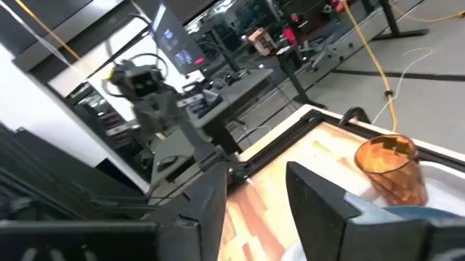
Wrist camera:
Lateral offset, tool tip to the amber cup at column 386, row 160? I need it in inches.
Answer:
My estimate is 9.7 in right.
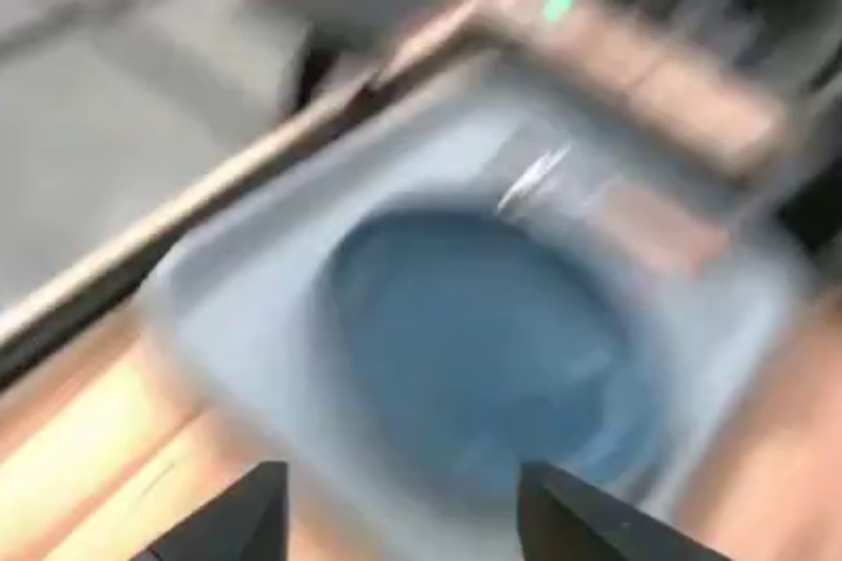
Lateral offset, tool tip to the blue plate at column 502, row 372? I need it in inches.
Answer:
My estimate is 3.9 in right.
